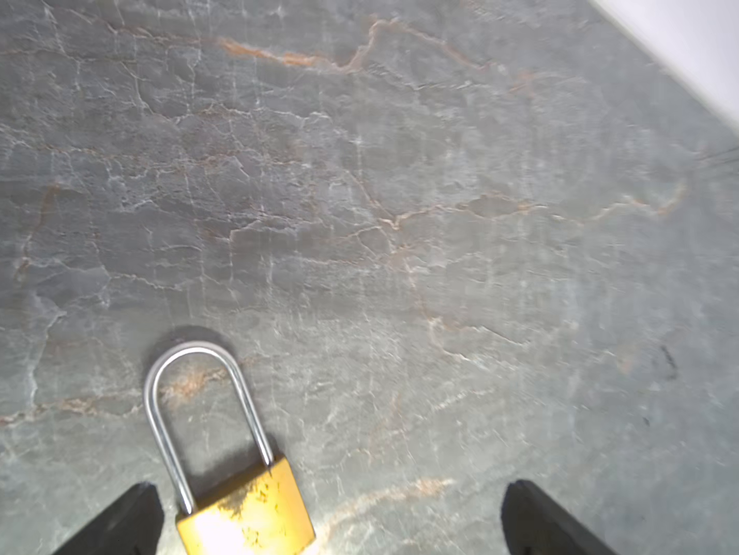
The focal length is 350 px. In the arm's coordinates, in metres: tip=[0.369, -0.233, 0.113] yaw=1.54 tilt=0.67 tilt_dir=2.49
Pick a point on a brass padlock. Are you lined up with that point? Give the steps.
Brass padlock: pixel (247, 529)
Where the gripper would land, going straight down: (242, 422)
Gap right in the image ≈ 0.000 m
Gap up in the image ≈ -0.045 m
Image right, in the arm's axes = (cos(yaw), sin(yaw)) = (cos(1.54), sin(1.54)) = (0.031, 1.000)
Image up, in the arm's axes = (-sin(yaw), cos(yaw)) = (-1.000, 0.031)
Move = gap right * image right + gap up * image up = 0.000 * (0.031, 1.000) + (-0.045) * (-1.000, 0.031) = (0.045, -0.001) m
New position = tip + move = (0.369, -0.233) + (0.045, -0.001) = (0.414, -0.234) m
Distance to move = sqrt(0.045^2 + (-0.001)^2) = 0.045 m
Lined up (within 0.02 m)? 0.045 >= 0.02, so no
